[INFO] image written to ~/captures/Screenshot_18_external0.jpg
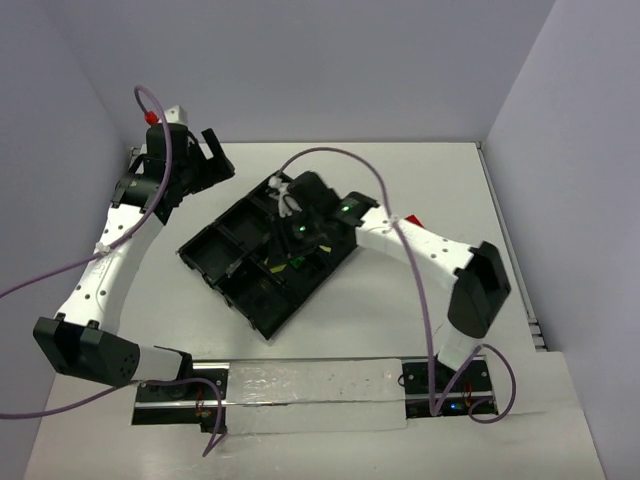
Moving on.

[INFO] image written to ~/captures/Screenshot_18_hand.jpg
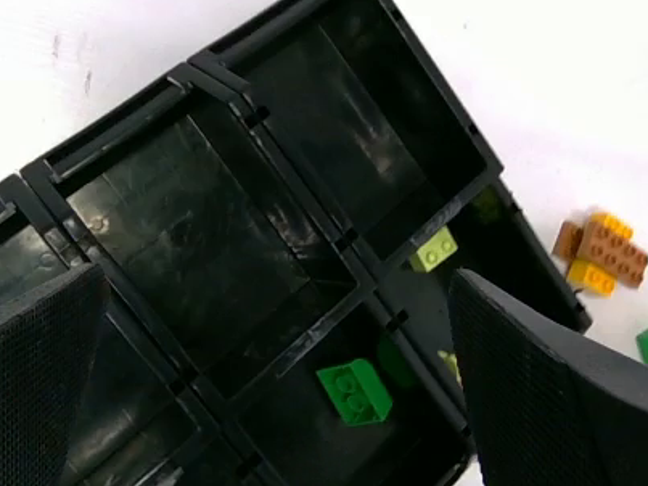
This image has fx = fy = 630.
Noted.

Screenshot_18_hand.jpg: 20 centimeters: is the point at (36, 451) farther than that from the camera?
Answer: No
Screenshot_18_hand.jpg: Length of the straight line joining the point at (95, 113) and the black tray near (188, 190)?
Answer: 7.8 centimeters
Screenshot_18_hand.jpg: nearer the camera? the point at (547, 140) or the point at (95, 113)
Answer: The point at (95, 113)
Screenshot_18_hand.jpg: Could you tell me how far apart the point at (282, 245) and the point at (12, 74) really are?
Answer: 20.6 centimeters
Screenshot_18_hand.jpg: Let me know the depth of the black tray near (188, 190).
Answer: 41.6 centimeters
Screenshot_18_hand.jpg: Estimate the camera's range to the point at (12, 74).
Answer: 37.6 centimeters
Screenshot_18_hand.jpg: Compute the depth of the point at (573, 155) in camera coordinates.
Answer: 55.5 centimeters
